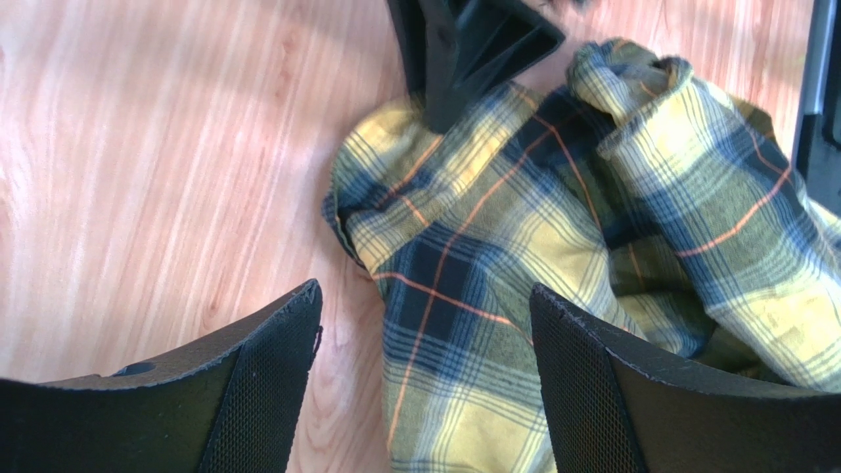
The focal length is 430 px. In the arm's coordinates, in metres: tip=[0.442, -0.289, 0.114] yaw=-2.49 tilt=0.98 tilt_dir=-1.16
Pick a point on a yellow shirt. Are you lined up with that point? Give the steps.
Yellow shirt: pixel (592, 197)
Spot straight below the gripper: (380, 286)
Error right in the image: about 0.140 m
Error up in the image: about 0.055 m
Image right, in the arm's axes = (cos(yaw), sin(yaw)) = (cos(-2.49), sin(-2.49)) = (-0.795, -0.606)
Image up, in the arm's axes = (-sin(yaw), cos(yaw)) = (0.606, -0.795)
Move = error right * image right + error up * image up = 0.140 * (-0.795, -0.606) + 0.055 * (0.606, -0.795) = (-0.078, -0.129) m
New position = tip + move = (0.442, -0.289) + (-0.078, -0.129) = (0.364, -0.418) m
Distance to move = sqrt((-0.078)^2 + (-0.129)^2) = 0.151 m
Lined up (within 0.02 m)? 0.151 >= 0.02, so no
